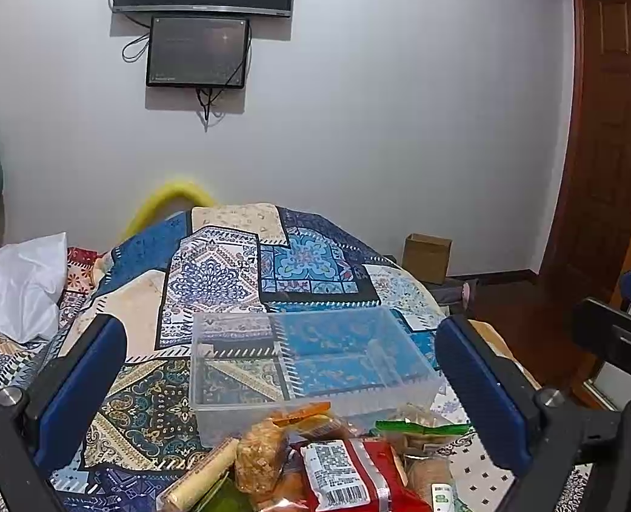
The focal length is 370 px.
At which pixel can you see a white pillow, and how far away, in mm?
(9, 286), 719 mm

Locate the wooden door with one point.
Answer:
[609, 135]

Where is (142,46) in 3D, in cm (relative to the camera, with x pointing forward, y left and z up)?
(121.1, 69.1, 83.5)

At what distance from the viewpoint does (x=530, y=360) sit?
5.058 ft

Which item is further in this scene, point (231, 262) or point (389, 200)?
point (389, 200)

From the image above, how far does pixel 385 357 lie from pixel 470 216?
5.351 ft

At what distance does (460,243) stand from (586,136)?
40.00 inches

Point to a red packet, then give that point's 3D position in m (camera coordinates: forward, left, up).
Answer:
(357, 477), at (0.251, -0.036, -0.173)

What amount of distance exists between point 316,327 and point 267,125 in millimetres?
1139

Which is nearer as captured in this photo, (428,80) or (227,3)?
(227,3)

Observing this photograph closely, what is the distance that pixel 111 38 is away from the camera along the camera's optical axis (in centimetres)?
115.9

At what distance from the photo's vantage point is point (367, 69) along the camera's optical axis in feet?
4.827

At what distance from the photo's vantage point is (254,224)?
0.807 metres

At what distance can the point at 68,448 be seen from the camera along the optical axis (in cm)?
6.7

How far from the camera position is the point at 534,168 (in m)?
1.911

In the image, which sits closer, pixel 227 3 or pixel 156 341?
pixel 156 341

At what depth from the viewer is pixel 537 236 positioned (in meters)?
2.129

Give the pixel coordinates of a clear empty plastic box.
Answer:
(312, 365)

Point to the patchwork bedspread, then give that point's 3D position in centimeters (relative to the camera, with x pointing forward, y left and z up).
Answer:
[233, 268], at (68.9, 15.3, -2.5)

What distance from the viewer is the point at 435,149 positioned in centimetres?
170.3

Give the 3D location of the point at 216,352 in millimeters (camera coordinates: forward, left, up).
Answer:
(482, 132, -134)

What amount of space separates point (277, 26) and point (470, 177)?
3.977 ft
